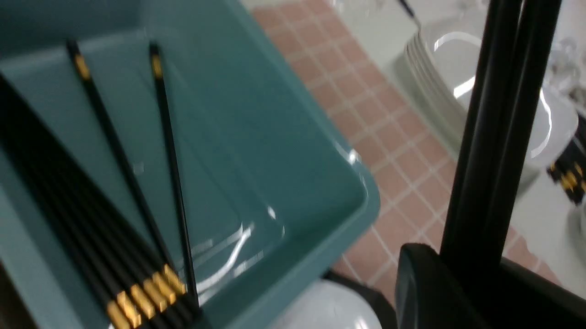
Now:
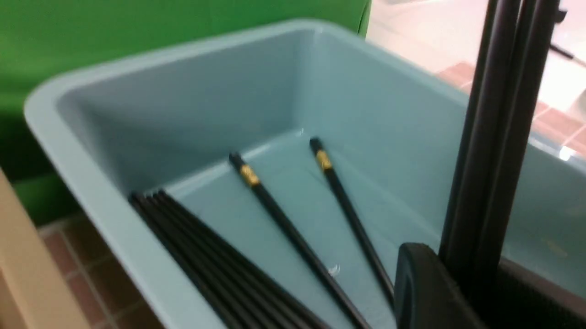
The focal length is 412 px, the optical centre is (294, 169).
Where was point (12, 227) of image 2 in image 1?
out of view
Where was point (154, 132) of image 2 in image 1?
out of view
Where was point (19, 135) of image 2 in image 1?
out of view
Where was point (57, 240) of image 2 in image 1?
out of view
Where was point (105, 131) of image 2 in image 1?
out of view
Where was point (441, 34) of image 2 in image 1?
out of view
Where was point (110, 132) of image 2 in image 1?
out of view
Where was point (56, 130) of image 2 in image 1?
out of view
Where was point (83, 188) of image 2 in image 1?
out of view
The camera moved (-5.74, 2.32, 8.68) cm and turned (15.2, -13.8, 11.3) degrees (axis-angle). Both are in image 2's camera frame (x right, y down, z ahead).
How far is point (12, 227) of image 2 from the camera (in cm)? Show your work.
Match in image 1: out of view, so can't triangulate
Depth: about 15.3 cm
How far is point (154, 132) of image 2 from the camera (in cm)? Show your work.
Match in image 1: out of view, so can't triangulate
Depth: about 26.9 cm
